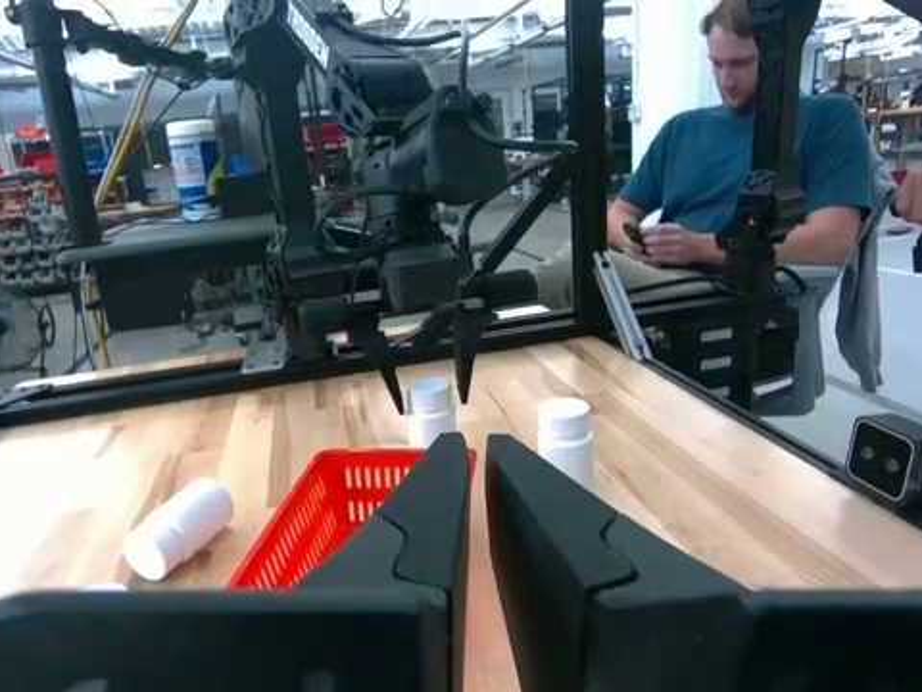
Between the bottle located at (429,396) and the white cap located at (561,412), the object the gripper's fingertips would have to travel a shorter distance to reach is the white cap.
Which way the red basket located at (348,481) moves to reach the white cap located at (561,412), left or right in the image: right.
Gripper direction (vertical, image) to get away from the red basket located at (348,481): up.
